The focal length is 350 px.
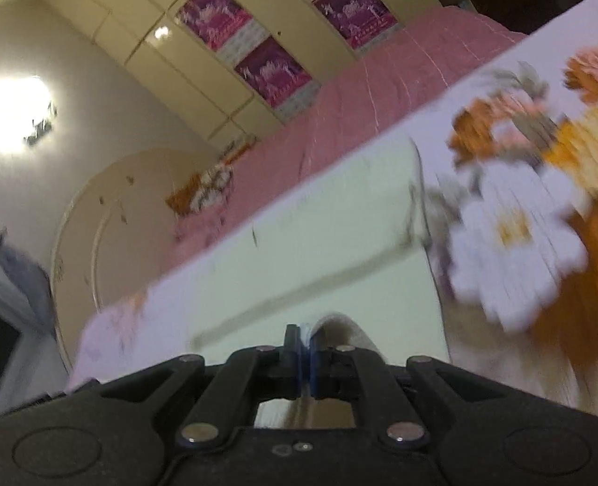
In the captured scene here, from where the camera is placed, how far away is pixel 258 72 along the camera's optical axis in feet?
7.582

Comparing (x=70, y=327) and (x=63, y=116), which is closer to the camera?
(x=70, y=327)

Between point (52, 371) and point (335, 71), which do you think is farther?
point (335, 71)

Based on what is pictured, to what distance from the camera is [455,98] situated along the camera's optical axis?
0.387 metres

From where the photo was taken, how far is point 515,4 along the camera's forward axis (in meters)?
1.992

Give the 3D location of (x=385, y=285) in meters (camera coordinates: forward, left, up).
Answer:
(0.295, -0.074, -0.036)

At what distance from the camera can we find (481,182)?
0.936ft

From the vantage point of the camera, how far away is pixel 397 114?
104.4 centimetres

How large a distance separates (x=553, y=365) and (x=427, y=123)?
334mm

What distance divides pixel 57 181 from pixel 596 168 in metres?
2.010

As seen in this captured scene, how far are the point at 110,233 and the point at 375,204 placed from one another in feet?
5.283

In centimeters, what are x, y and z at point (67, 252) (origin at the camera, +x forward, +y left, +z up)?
(136.3, 107.3, -3.7)

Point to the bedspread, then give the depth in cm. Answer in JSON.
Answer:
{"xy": [570, 213], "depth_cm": 19.7}

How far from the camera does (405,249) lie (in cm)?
30.3

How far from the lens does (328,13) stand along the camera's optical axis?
1.990 meters

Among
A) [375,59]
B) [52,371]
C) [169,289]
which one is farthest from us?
[375,59]

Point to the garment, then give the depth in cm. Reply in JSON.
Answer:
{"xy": [313, 251], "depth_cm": 40.4}

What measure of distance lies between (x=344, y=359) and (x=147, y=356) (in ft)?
1.936

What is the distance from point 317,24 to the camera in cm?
204.7
